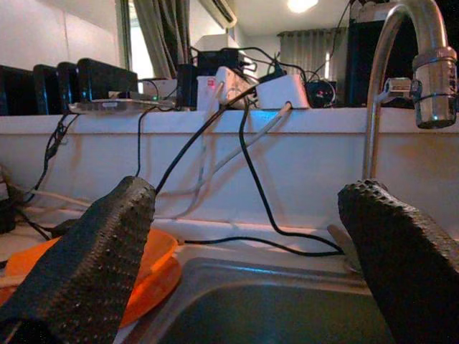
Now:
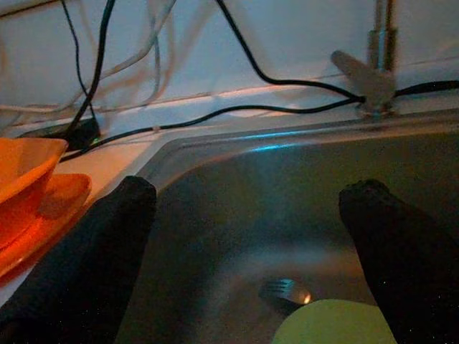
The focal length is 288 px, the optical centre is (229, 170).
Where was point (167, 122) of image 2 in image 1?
[190, 237]
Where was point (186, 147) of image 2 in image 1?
[205, 267]
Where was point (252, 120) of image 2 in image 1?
[260, 251]
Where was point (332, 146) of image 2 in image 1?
[321, 293]
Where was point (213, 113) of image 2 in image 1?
[229, 238]
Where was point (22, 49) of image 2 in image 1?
[93, 158]
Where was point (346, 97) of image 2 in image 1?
[336, 250]
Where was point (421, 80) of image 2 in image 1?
hidden
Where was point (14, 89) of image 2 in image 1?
[73, 183]
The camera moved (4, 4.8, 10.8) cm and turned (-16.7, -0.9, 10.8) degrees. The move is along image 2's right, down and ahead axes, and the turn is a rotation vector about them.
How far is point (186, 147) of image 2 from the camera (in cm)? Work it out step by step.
Match in image 1: (205, 267)
Lens distortion: small
Corrected for the turn = (205, 267) rotated by (16.7, 0.9, -10.8) degrees = (221, 182)
Disparity in x = 221 − 186 = 35 px
Pixels from centre = 221 − 229 = -8 px
Depth = (focal length × move right − pixels from centre × move ahead) ÷ disparity = (288 × 4 − (-8) × 10.8) ÷ 35 = (1152 − (-86.4)) ÷ 35 = 1238.4 ÷ 35 = 35.4 cm
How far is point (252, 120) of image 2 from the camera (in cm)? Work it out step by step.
Match in image 1: (260, 251)
Lens distortion: small
Corrected for the turn = (260, 251) rotated by (16.7, 0.9, -10.8) degrees = (270, 158)
Disparity in y = 158 − 120 = 38 px
Pixels from centre = 158 − 170 = -12 px
Depth = (focal length × move down − pixels from centre × move ahead) ÷ disparity = (288 × 4.8 − (-12) × 10.8) ÷ 38 = (1382.4 − (-129.6)) ÷ 38 = 1512 ÷ 38 = 39.8 cm
